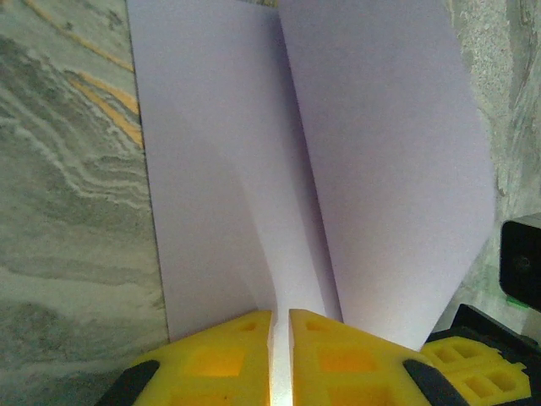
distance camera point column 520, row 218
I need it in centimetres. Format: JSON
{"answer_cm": 16.3}
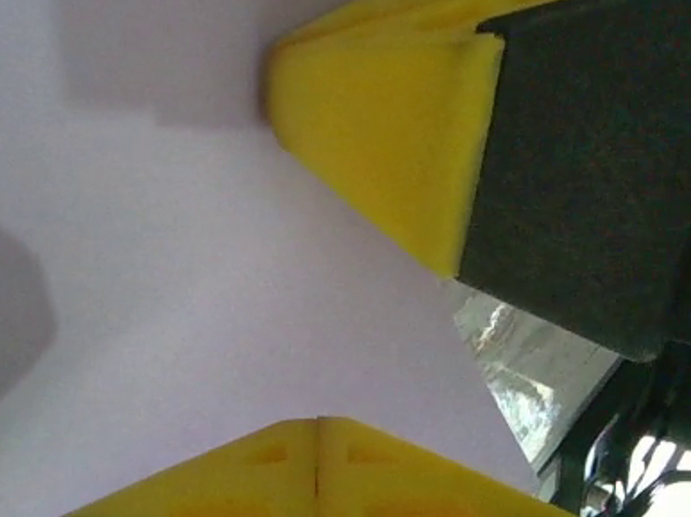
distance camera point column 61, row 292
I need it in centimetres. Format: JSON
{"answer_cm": 9.6}
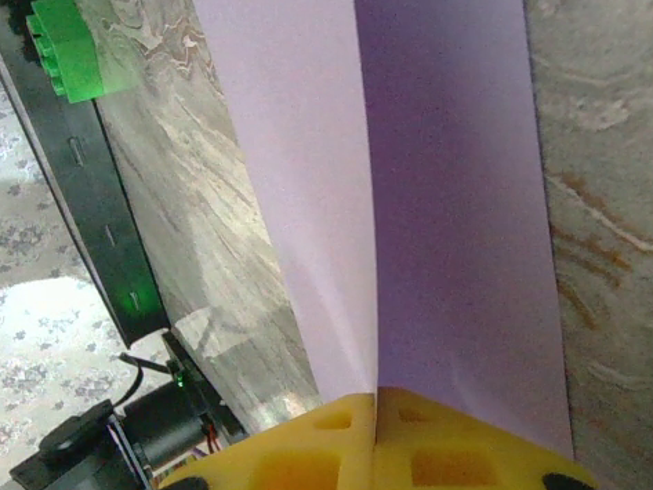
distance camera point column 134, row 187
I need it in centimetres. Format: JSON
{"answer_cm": 37.3}
